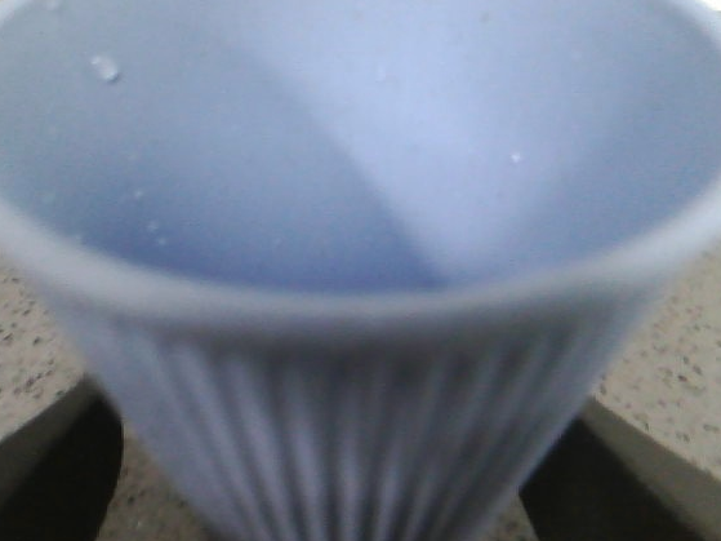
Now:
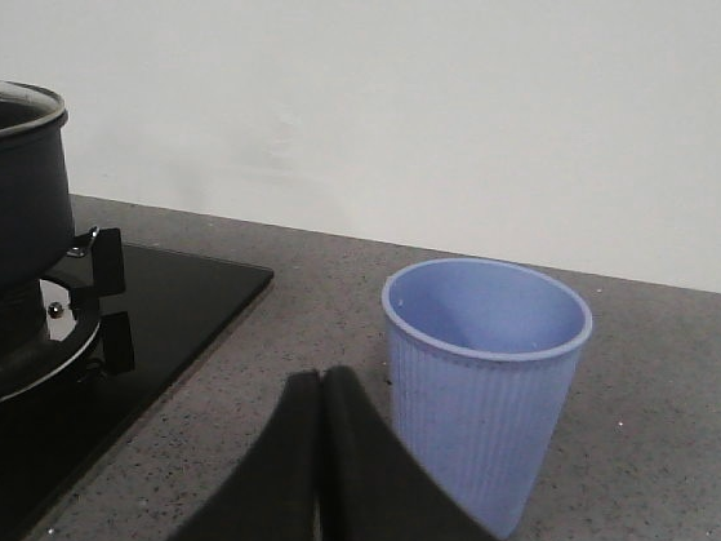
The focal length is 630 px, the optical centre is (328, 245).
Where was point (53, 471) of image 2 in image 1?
out of view
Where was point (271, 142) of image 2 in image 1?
out of view
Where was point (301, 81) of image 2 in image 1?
out of view
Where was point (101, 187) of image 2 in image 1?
out of view
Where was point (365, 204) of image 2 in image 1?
out of view
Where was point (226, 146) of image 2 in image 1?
out of view
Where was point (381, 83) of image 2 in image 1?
out of view
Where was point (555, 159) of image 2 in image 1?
out of view
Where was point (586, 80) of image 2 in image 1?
out of view
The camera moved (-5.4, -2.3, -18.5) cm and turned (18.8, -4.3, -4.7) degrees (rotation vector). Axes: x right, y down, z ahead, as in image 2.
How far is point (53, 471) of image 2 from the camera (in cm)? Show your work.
Match in image 1: out of view, so can't triangulate
Estimated depth ~ 30.4 cm
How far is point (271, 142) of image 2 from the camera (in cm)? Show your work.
Match in image 1: out of view, so can't triangulate
Estimated depth ~ 58.4 cm
